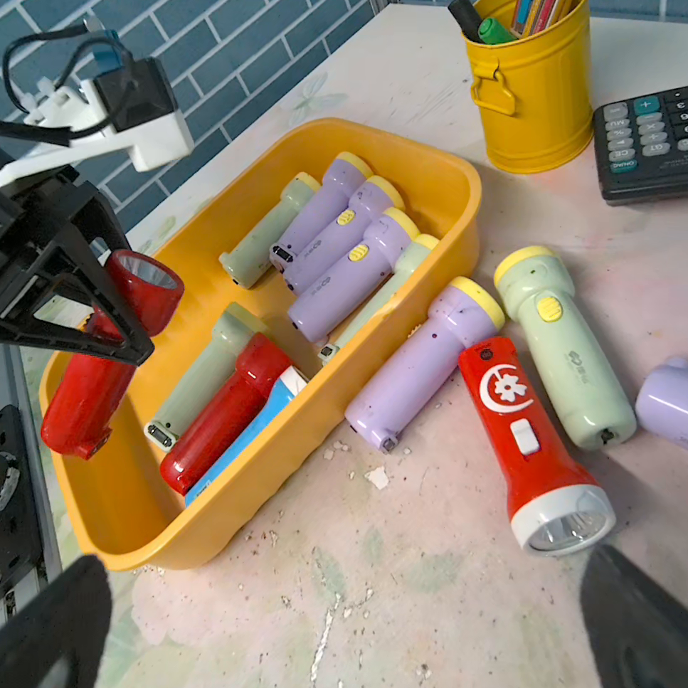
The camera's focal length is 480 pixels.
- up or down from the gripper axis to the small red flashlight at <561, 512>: down
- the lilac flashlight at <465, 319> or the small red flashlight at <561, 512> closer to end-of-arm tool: the small red flashlight
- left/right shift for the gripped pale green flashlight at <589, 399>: right 0.14 m
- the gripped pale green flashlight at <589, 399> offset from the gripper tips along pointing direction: 0.15 m
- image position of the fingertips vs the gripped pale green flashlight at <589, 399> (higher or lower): lower
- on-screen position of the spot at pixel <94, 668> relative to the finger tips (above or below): below
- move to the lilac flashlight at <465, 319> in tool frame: right 0.09 m / down 0.07 m / forward 0.22 m
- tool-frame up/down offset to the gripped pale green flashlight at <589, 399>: down 0.08 m
